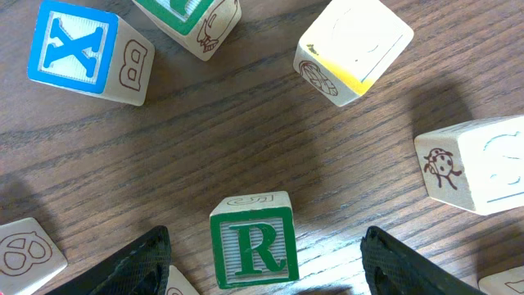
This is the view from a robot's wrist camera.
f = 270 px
How much more forward travel do the fingers need to be level with the ladybug cube located at (357, 37)? Tell me briefly. -> About 2.8 centimetres.
What two moves in the plane perpendicular to the gripper's axis would put the TCP in line with the ladybug cube located at (357, 37)? Tell me briefly. -> It needs 3.3 centimetres to the right and 6.6 centimetres up.
distance left right from fingers to the wooden cube located at (251, 218)? Tell me briefly. -> Around 0.3 centimetres to the left.
vertical offset of the wooden cube located at (251, 218) from the tool axis in the gripper's own frame? Tell me briefly. -> Offset is 0.9 centimetres up.
